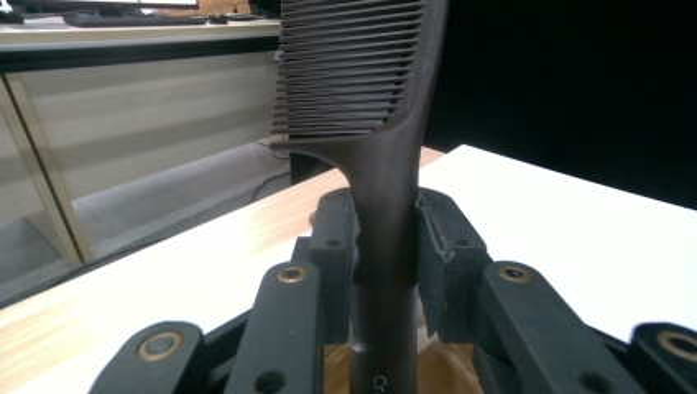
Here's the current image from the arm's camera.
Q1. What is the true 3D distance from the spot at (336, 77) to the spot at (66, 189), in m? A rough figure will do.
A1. 1.34 metres

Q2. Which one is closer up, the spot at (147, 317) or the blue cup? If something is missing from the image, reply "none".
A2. none

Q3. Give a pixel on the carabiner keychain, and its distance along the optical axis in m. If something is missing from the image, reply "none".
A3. none

